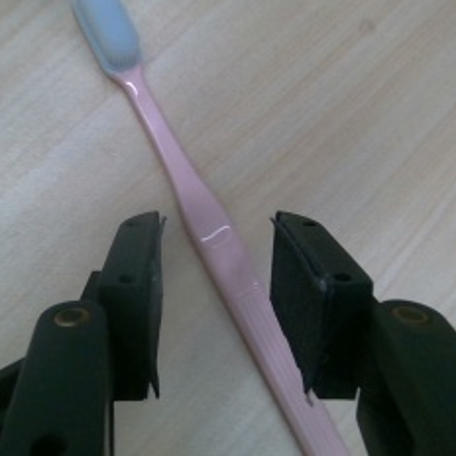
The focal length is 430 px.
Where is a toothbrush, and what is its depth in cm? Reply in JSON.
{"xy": [193, 181], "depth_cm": 13.3}
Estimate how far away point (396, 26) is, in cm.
14.9
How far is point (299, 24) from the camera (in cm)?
14.2
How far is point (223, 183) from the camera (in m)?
0.14
